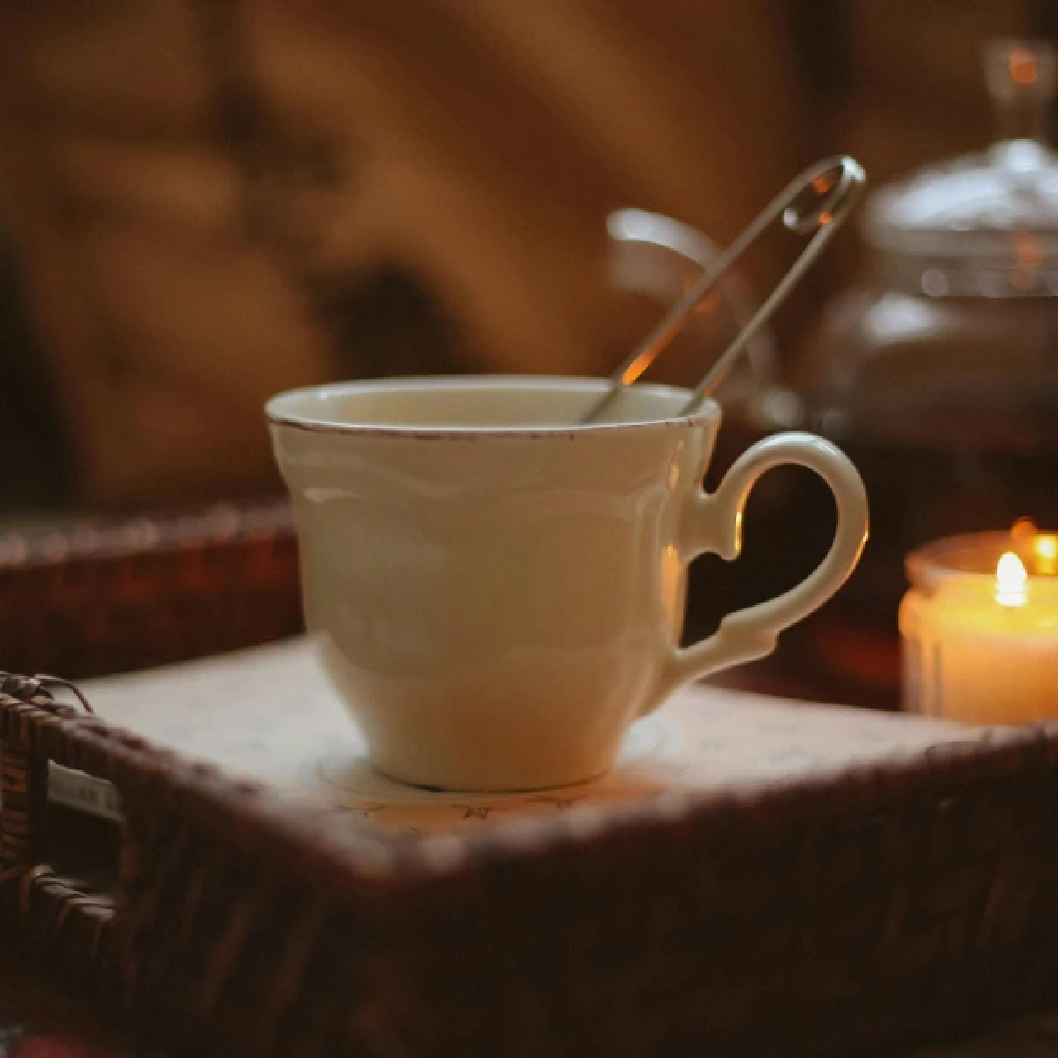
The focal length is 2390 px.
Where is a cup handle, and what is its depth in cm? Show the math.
Location: (726, 543)
Opposite edges: (647, 711), (829, 443)
Size in pixels = √((829 − 647)² + (711 − 443)²) = 324 px
Actual size ≈ 6.4 cm
Depth = focal length × actual size ÷ size in pixels = 2390 × 6.4 ÷ 324 = 47.2 cm
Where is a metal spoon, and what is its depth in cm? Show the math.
Location: (795, 215)
Opposite edges: (597, 420), (858, 162)
Size in pixels = √((858 − 597)² + (420 − 162)²) = 367 px
Actual size ≈ 7.4 cm
Depth = focal length × actual size ÷ size in pixels = 2390 × 7.4 ÷ 367 = 48.2 cm
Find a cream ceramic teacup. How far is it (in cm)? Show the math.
Location: (521, 566)
Opposite edges: (303, 571), (858, 556)
Size in pixels = √((858 − 303)² + (571 − 556)²) = 555 px
Actual size ≈ 10.6 cm
Depth = focal length × actual size ÷ size in pixels = 2390 × 10.6 ÷ 555 = 45.6 cm
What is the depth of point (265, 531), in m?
0.587
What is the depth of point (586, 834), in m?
0.366
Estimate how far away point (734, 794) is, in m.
0.382
